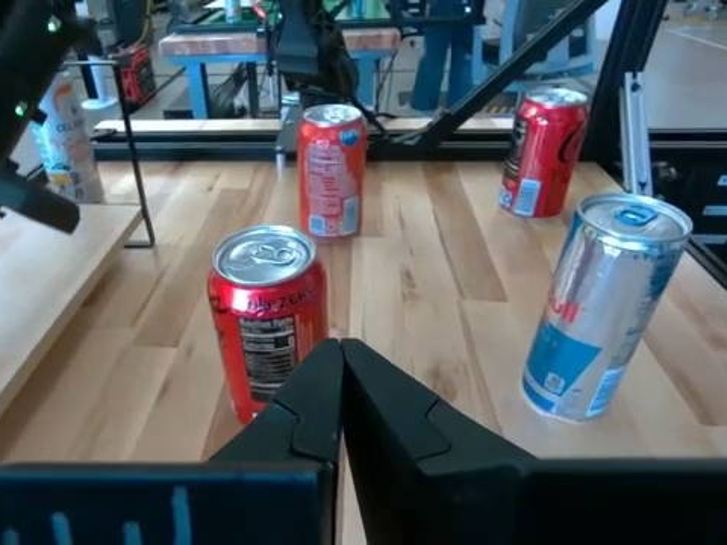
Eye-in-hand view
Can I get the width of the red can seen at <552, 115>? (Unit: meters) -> 0.067 meters
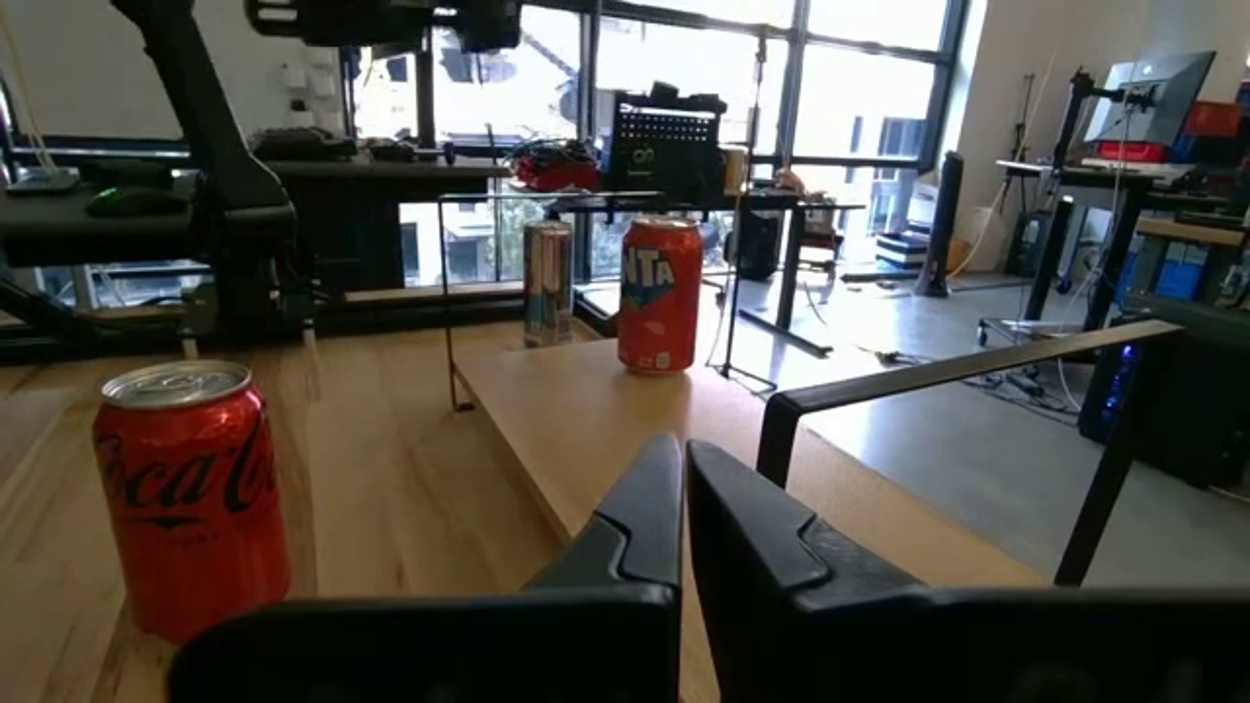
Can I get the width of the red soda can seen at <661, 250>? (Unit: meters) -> 0.060 meters
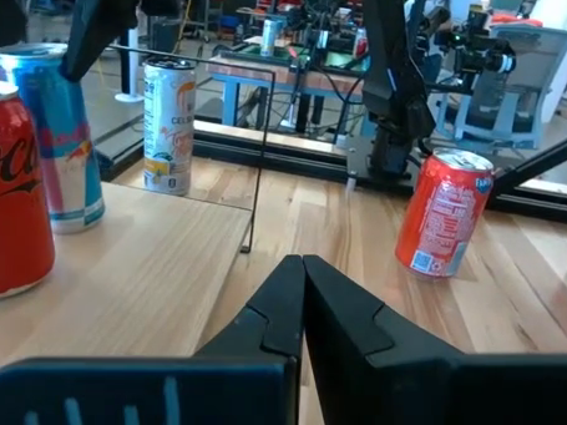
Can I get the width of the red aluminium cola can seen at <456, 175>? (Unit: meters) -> 0.061 meters
